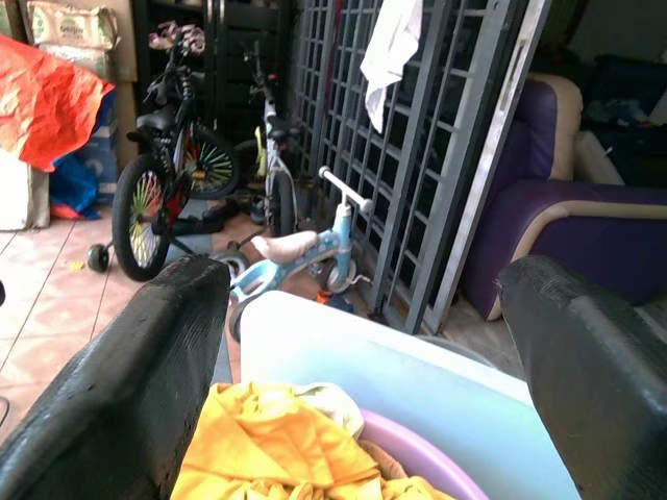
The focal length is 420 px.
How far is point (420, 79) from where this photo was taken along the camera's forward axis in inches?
47.84

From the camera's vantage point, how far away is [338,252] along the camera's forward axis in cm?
147.8

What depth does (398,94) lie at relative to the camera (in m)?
1.351

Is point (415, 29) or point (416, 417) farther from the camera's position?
point (415, 29)

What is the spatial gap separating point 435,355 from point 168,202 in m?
1.376

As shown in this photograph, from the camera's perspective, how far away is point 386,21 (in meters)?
1.172

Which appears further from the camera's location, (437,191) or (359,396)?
(437,191)

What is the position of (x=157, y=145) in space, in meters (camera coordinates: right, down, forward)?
(-0.642, -0.371, 1.524)

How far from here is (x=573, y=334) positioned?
0.236 feet

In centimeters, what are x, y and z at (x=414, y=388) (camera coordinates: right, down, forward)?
(7.9, 13.9, 41.5)

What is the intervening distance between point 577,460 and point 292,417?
284mm

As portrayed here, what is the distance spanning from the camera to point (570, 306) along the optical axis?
0.242ft

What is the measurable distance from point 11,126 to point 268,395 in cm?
181.1

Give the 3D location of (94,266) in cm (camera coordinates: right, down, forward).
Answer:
(-85.3, 6.7, 148.8)

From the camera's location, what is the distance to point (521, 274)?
0.095 m

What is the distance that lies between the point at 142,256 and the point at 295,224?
55.0 centimetres

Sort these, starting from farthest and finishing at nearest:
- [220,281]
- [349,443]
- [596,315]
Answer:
[349,443] → [220,281] → [596,315]

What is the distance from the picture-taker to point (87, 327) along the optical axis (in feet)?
4.191

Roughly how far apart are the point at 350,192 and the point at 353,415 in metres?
1.064

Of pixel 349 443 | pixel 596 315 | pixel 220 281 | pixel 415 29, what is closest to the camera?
pixel 596 315

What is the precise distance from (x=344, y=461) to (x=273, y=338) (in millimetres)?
162

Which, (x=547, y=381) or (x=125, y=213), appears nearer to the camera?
(x=547, y=381)

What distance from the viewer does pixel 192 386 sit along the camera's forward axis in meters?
0.077
